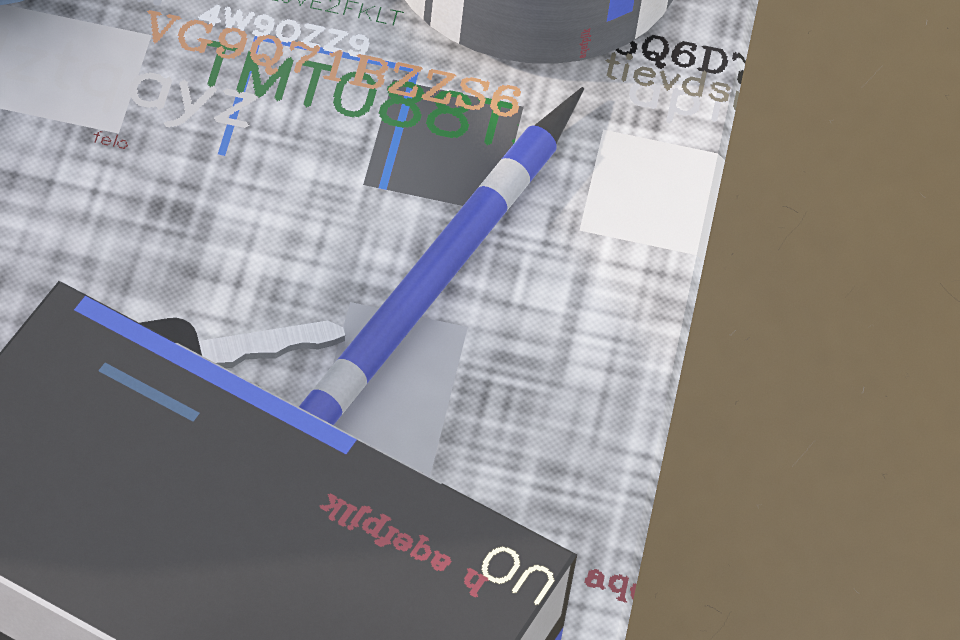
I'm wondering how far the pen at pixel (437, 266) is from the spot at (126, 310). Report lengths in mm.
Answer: Around 71mm, point to point.
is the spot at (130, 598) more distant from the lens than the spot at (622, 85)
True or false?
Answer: False
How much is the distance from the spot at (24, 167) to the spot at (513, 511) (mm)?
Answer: The distance is about 144mm.
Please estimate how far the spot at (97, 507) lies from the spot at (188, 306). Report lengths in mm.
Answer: Roughly 134mm in a straight line.
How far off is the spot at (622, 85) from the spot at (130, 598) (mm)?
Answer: My estimate is 237mm.
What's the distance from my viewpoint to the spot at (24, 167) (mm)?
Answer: I'd estimate 842mm.
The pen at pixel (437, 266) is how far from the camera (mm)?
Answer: Roughly 824mm.
